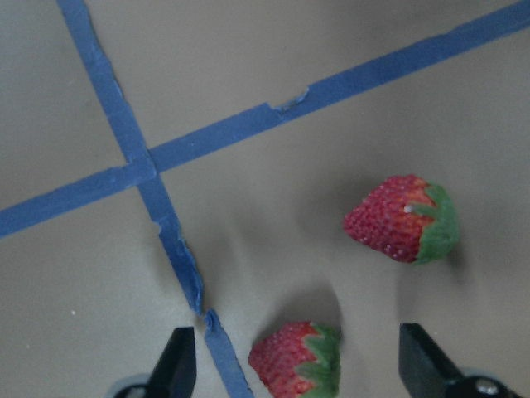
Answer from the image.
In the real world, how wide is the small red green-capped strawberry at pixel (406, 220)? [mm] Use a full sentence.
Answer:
The small red green-capped strawberry at pixel (406, 220) has a width of 33 mm.
